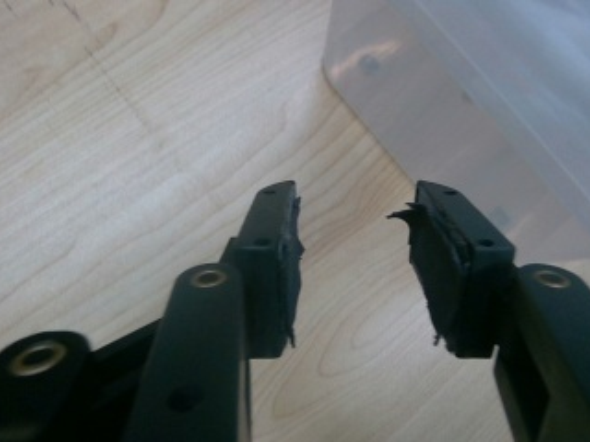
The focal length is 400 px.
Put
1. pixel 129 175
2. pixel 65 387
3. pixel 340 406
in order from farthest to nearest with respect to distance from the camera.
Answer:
1. pixel 129 175
2. pixel 340 406
3. pixel 65 387

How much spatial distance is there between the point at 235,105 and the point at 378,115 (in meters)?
0.082

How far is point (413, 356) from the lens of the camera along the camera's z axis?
20.7 centimetres

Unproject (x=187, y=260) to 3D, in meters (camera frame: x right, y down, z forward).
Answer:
(-0.056, 0.021, 0.215)

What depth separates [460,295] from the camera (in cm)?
7.9

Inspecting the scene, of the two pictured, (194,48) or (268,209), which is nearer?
(268,209)

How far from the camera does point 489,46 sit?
12.7cm

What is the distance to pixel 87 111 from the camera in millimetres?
229

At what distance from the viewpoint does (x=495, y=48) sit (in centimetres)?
12.6

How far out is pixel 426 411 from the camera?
201mm

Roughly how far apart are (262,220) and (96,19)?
217 mm

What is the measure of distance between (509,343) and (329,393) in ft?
0.477

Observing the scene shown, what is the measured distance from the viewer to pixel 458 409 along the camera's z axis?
0.662ft

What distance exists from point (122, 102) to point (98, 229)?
73 mm

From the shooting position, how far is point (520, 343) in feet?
0.229

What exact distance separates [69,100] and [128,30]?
53 millimetres

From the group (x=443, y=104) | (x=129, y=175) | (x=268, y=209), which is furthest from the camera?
(x=129, y=175)

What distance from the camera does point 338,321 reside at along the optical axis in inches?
8.24

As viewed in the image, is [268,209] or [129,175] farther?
[129,175]

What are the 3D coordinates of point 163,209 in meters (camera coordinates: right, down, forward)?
(-0.070, -0.006, 0.219)

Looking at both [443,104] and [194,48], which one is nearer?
[443,104]

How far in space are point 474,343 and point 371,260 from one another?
0.441 feet

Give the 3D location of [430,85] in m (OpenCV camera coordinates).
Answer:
(0.058, -0.058, 0.166)
